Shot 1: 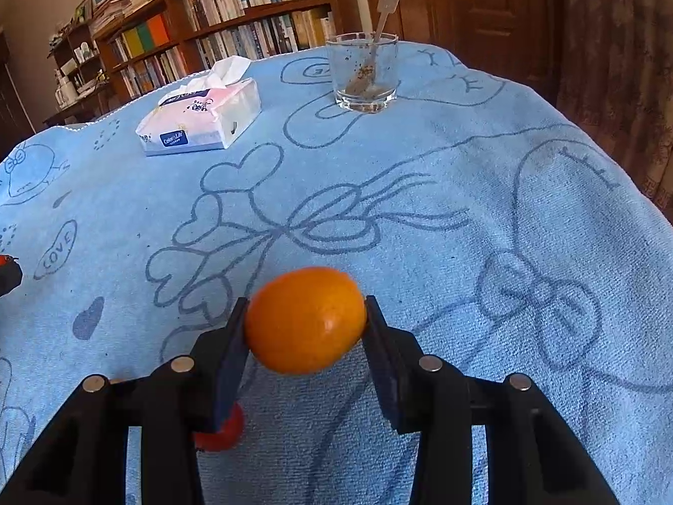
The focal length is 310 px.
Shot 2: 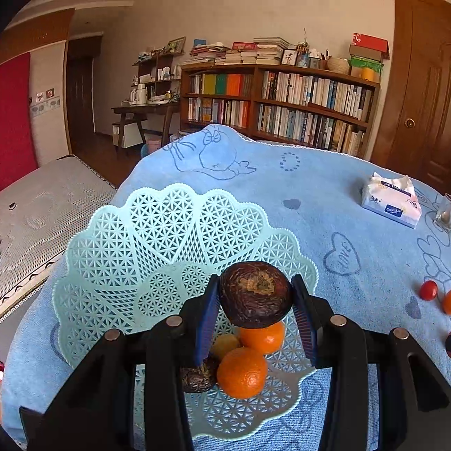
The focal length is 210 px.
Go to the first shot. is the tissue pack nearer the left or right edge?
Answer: left
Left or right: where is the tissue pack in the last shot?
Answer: right
